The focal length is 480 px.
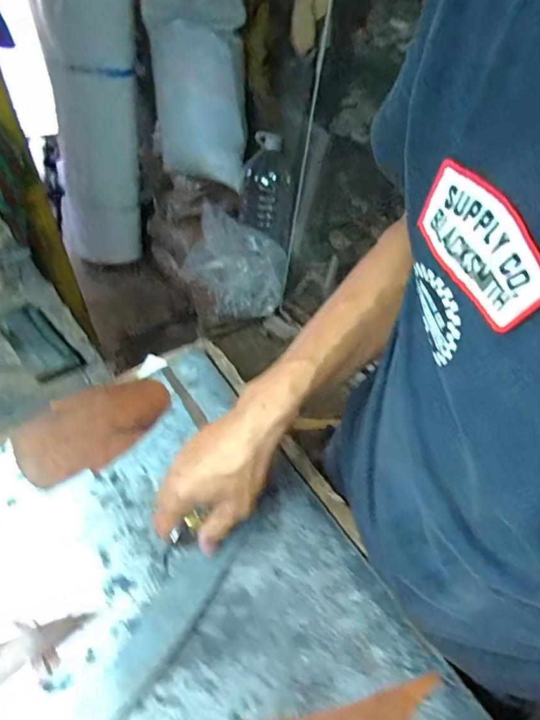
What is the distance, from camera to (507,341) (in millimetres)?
217

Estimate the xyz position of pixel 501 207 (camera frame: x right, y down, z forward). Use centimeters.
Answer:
(10.2, -6.6, 20.2)

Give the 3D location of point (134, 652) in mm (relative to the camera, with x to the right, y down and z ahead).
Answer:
(-102, 228, 380)

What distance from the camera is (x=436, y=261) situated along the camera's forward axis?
239 millimetres

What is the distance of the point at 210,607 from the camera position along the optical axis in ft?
1.316

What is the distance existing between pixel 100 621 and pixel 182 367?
0.873ft

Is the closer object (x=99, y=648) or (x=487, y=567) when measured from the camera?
(x=487, y=567)

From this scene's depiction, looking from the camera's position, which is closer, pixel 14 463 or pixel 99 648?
pixel 99 648

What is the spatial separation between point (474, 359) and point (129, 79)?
220.8 centimetres

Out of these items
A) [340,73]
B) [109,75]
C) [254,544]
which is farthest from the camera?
[109,75]

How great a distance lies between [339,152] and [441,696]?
1.674 metres

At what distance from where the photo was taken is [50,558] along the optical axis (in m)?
0.444

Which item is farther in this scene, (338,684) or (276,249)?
(276,249)

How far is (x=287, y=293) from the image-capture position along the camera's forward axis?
186.8 cm

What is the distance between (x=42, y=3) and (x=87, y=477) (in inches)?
61.77

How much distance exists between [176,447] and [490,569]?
327 mm

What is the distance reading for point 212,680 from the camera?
368 millimetres

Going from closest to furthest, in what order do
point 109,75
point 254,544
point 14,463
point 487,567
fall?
point 487,567 < point 254,544 < point 14,463 < point 109,75

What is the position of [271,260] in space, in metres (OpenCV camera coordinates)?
(0.021, -0.354, 1.764)

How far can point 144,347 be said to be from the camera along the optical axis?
1875 mm

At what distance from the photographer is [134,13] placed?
189.9cm

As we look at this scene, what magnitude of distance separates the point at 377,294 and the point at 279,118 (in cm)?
160.6

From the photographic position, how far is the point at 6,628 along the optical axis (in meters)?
0.410
